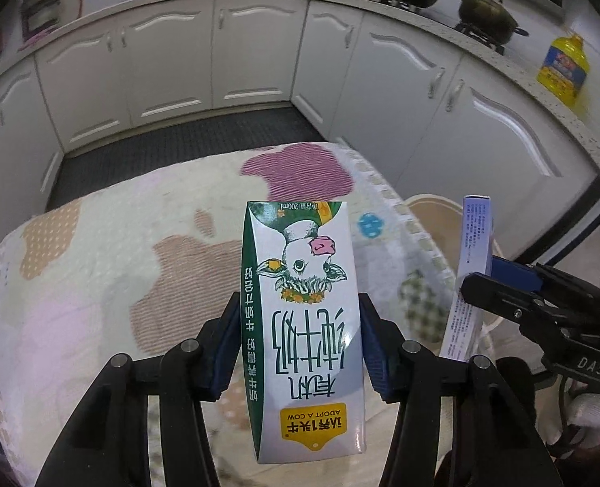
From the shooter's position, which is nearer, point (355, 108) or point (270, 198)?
point (270, 198)

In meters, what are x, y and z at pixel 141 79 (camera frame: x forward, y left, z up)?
(0.825, 0.764, 0.784)

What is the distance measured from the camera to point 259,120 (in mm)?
1242

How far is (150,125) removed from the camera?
3.485ft

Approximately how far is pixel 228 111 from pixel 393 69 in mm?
948

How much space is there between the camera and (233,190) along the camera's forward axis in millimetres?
258

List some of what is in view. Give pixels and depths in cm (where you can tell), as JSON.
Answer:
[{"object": "dark floor mat", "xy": [190, 145], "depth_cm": 105.1}, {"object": "yellow oil bottle", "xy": [564, 68]}, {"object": "patterned table cloth", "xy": [121, 258], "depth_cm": 19.2}]

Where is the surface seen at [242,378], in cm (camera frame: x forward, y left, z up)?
(16.0, 4.2, -9.9)

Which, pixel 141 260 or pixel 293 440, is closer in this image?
pixel 293 440

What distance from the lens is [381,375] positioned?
72 millimetres

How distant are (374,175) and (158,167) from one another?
1.001 m

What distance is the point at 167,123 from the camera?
1.103m

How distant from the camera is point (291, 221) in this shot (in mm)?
111

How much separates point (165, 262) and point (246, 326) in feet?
0.478

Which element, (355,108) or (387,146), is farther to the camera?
(355,108)

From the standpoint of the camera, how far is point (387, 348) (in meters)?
0.078

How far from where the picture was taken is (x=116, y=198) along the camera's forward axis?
22.5 cm

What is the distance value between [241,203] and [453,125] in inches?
24.45
